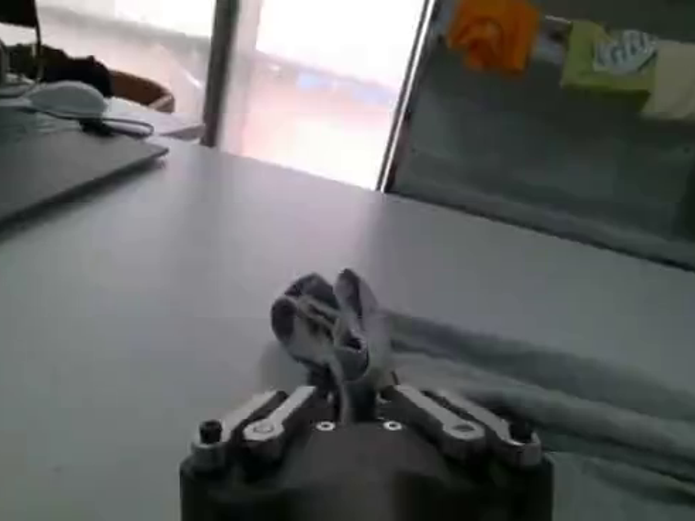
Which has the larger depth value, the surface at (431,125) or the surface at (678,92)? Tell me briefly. Looks like the surface at (431,125).
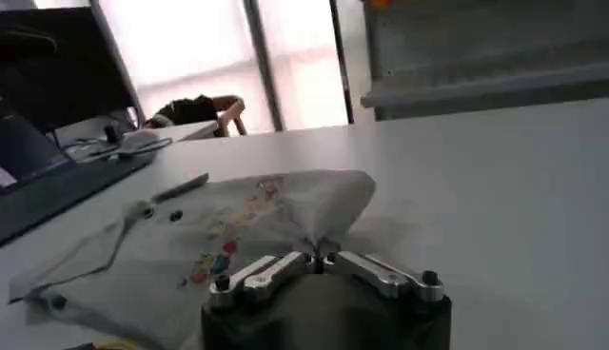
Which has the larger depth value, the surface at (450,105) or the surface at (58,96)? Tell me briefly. Looks like the surface at (450,105).
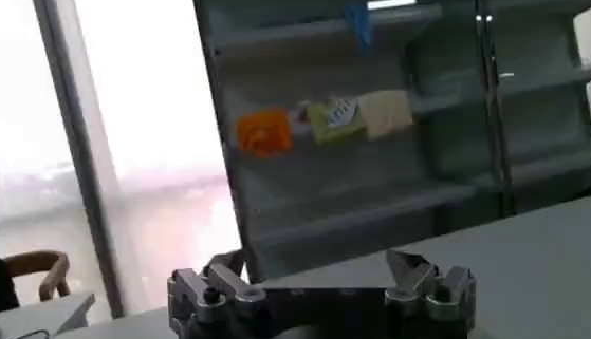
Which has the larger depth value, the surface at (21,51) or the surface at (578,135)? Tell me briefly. Looks like the surface at (578,135).
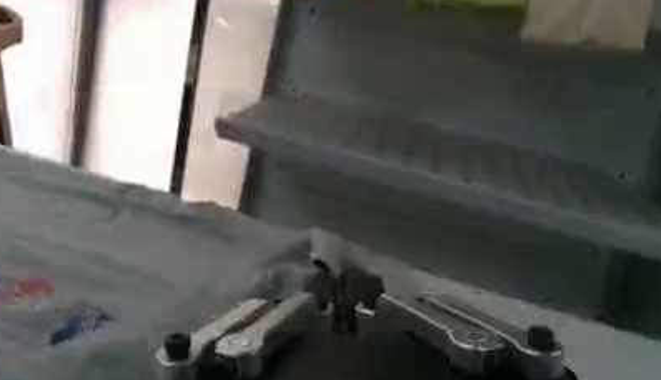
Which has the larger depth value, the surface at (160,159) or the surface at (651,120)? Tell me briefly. Looks like the surface at (160,159).
